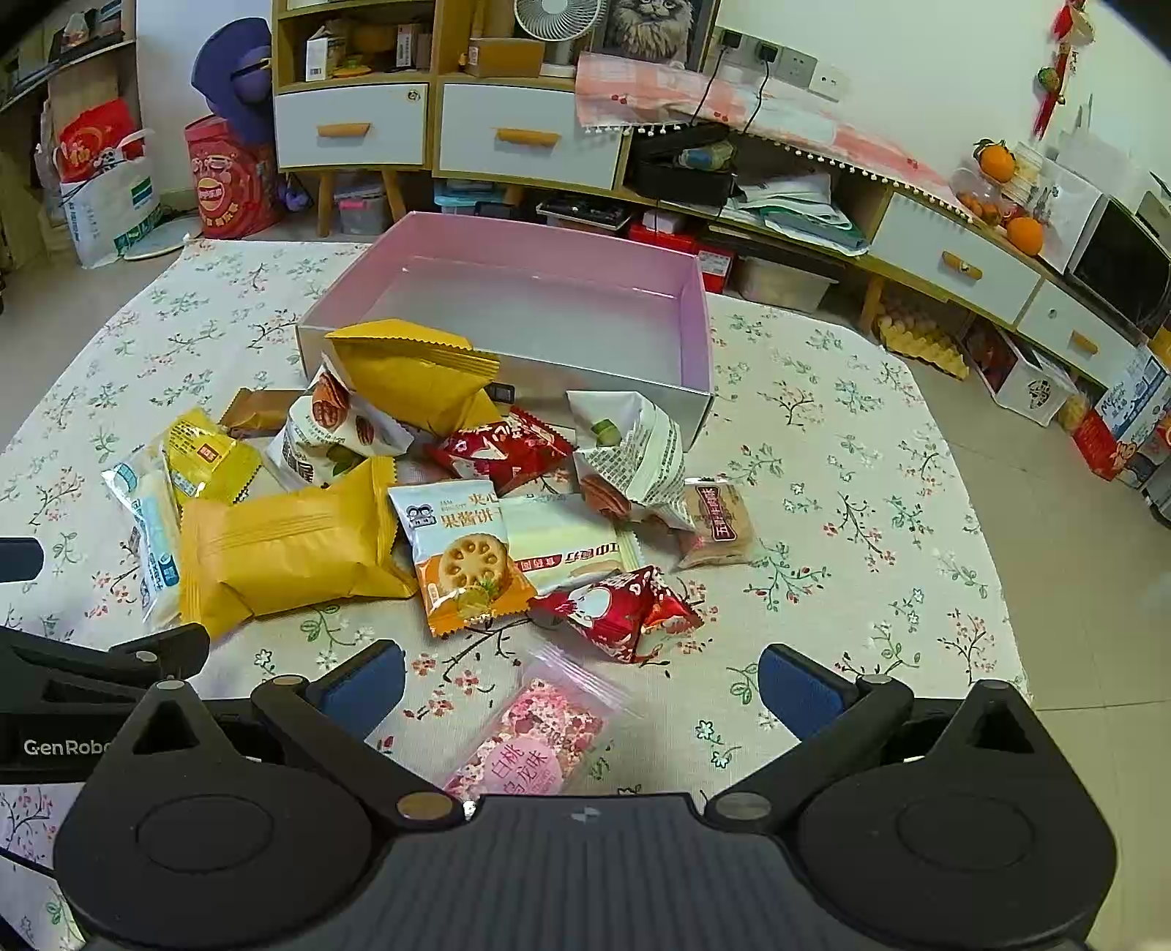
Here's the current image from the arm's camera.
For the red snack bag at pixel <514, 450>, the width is 3.4cm.
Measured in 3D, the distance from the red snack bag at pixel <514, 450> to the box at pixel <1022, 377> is 145.8cm.
